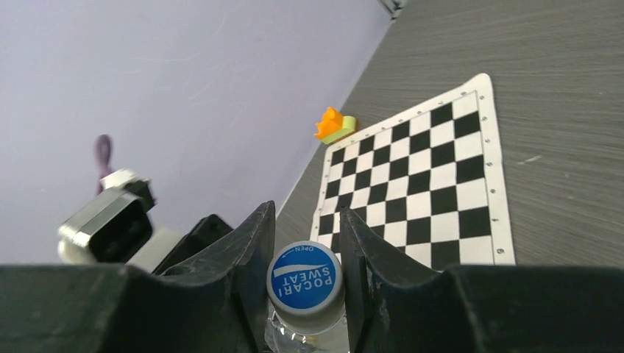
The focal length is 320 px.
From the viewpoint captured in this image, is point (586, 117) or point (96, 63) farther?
point (96, 63)

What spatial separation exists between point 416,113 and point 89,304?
1.799ft

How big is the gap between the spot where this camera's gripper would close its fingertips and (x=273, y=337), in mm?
85

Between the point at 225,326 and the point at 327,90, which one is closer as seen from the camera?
the point at 225,326

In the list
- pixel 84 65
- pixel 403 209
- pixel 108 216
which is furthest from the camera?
pixel 84 65

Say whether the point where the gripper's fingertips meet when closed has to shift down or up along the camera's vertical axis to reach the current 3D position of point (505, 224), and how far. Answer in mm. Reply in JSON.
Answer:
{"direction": "down", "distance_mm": 35}

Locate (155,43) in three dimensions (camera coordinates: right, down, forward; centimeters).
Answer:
(-29.7, -25.2, 59.1)

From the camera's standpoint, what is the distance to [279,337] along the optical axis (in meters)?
0.181

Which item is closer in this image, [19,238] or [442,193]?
[442,193]

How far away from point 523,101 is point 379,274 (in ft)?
1.402

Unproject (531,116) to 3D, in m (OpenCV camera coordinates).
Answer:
(0.263, -0.074, 0.380)

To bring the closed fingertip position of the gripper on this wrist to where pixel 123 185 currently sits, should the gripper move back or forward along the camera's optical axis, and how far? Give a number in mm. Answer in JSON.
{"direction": "forward", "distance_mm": 64}

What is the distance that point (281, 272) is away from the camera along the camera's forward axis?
11.9 cm

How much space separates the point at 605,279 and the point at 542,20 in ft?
1.760

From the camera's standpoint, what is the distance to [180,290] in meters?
0.045

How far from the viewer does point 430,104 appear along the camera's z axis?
1.694ft

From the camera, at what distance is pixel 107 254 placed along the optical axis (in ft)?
0.621

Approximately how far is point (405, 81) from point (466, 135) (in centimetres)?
20.3

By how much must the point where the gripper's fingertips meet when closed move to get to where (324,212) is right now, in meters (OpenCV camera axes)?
(0.024, 0.049, 0.442)

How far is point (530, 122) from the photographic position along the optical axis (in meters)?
0.377

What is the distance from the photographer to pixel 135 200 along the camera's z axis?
197 mm

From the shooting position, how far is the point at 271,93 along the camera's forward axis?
71.8cm

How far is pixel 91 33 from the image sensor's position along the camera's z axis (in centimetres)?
54.4

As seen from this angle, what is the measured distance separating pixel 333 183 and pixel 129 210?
0.444 meters

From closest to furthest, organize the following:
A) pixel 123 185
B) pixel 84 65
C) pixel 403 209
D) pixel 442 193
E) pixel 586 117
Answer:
1. pixel 123 185
2. pixel 586 117
3. pixel 442 193
4. pixel 403 209
5. pixel 84 65

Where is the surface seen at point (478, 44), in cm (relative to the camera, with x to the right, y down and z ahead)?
(26.0, -21.0, 49.7)

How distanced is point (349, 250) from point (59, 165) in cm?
66.3
